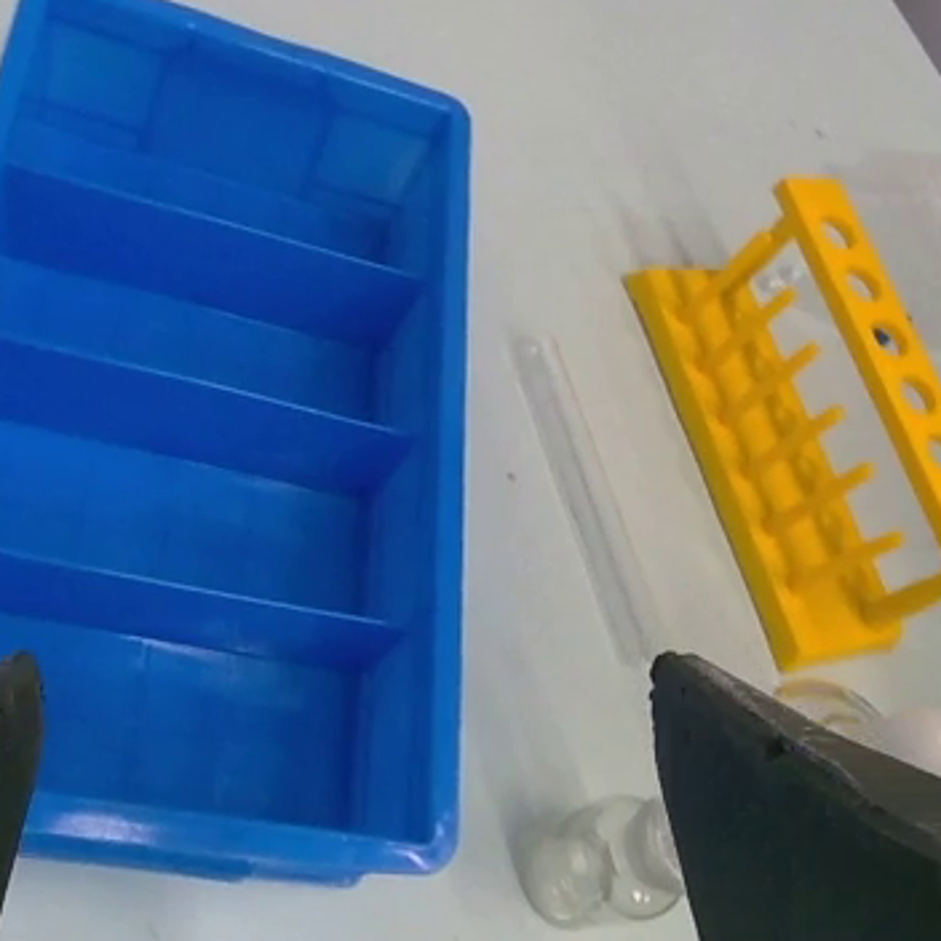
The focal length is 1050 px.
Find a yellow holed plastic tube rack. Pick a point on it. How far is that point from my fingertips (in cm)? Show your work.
Where the fingertips would meet: at (341, 681), depth ≈ 14.9 cm
Yellow holed plastic tube rack: at (781, 495), depth ≈ 54.0 cm
Ahead = object depth − fingertip depth = 54.0 − 14.9 = 39.1 cm
Right of the fingertips ≈ 22.4 cm
Down from the fingertips ≈ -4.9 cm
Distance = √(ahead² + right² + down²) = √(39.1² + 22.4² + (-4.9)²) = 45.3 cm
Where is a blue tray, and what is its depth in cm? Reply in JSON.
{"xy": [169, 469], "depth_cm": 44.2}
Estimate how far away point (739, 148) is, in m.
0.679
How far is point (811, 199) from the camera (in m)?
0.530
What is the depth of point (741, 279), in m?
0.566
